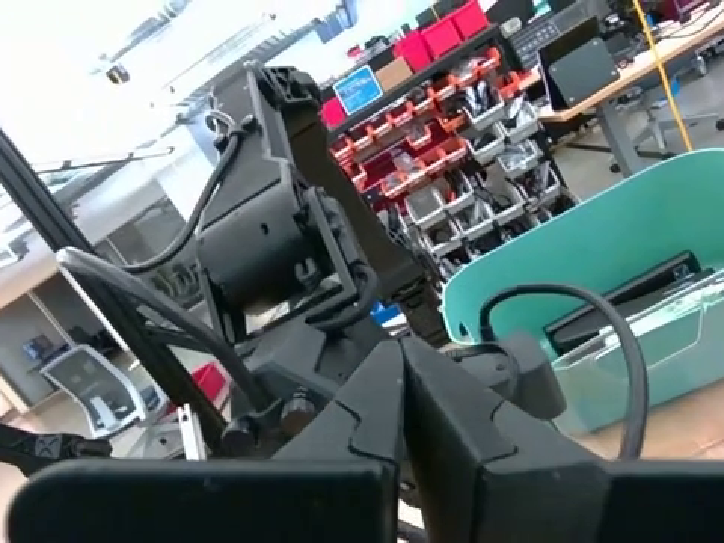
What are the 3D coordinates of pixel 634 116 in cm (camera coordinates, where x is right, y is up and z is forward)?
(196.2, 111.4, 353.5)

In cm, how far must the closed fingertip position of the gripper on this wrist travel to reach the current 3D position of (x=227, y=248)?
15.7

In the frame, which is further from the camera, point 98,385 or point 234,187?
point 98,385

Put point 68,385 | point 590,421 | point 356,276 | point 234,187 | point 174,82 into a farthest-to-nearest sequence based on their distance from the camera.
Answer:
point 174,82, point 68,385, point 590,421, point 234,187, point 356,276

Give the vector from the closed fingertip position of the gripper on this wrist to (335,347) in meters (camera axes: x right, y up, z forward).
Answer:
(-0.020, -0.016, 0.112)

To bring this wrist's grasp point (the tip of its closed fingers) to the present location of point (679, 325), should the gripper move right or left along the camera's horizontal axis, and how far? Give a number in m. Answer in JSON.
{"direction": "right", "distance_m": 0.203}

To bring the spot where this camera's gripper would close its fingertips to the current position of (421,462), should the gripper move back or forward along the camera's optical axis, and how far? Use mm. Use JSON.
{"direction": "back", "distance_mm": 23}

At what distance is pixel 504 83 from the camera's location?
2.112 metres

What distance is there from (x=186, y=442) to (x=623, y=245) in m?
0.607

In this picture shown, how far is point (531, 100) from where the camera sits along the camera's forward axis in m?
2.211

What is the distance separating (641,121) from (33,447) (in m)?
3.880

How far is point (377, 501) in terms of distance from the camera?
0.035 meters

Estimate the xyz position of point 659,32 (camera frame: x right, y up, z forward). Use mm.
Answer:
(1413, 1134, 2326)

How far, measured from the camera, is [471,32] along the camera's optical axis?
2.027m

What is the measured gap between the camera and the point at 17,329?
14.736 feet

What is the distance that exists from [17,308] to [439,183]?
435.2cm

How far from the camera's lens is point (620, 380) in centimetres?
34.3

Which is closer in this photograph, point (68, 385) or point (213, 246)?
point (213, 246)

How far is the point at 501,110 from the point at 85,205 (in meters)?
4.251

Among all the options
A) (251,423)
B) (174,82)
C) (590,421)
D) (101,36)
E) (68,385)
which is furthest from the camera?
(174,82)

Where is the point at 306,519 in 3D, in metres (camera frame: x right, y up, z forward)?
(-0.004, -0.018, 0.035)

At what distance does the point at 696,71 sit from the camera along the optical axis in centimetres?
400.7

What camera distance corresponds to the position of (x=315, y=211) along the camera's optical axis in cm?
24.2

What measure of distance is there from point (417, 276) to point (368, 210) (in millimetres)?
124

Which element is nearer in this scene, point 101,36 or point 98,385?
point 98,385

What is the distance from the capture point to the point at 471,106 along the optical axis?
208.3cm

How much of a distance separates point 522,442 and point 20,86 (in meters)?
4.711
